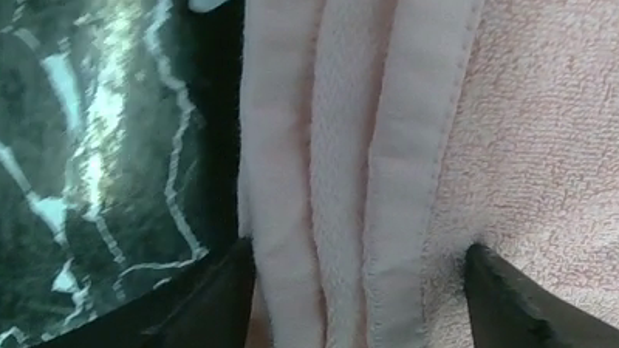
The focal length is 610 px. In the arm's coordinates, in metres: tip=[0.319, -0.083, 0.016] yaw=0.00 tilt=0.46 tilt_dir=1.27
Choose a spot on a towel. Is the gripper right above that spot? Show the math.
Towel: pixel (554, 36)
Going straight down, the gripper lands at: (358, 263)
Offset right in the picture ≈ 0.039 m
Offset up in the picture ≈ 0.056 m
Picture right, in the arm's axes = (cos(yaw), sin(yaw)) = (cos(0.00), sin(0.00)) = (1.000, 0.000)
Picture up, in the arm's axes = (-sin(yaw), cos(yaw)) = (0.000, 1.000)
Move = offset right × picture right + offset up × picture up = 0.039 × (1.000, 0.000) + 0.056 × (0.000, 1.000) = (0.039, 0.056) m
New position = tip + move = (0.319, -0.083) + (0.039, 0.056) = (0.358, -0.027) m
Distance to move = √(0.039² + 0.056²) = 0.068 m
Lined up (within 0.02 m)? 0.068 ≥ 0.02, so no
